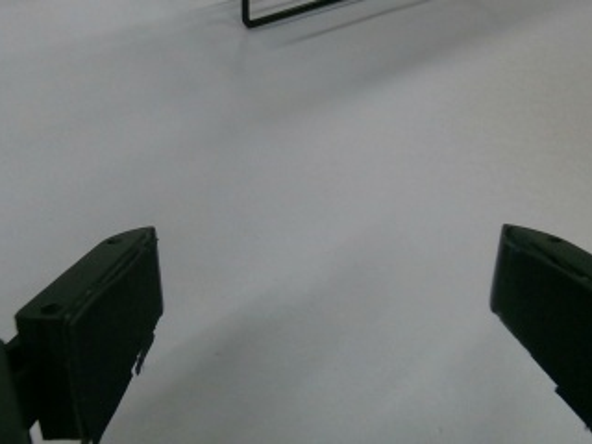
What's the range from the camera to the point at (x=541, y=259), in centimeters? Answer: 8.0 centimeters
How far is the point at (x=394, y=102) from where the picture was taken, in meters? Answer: 0.215 meters
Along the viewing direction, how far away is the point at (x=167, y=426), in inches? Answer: 4.6 inches
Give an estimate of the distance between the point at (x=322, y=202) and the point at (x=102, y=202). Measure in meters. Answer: 0.090 meters
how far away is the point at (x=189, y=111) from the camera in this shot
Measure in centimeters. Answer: 19.4 centimeters
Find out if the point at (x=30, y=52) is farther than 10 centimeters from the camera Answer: Yes
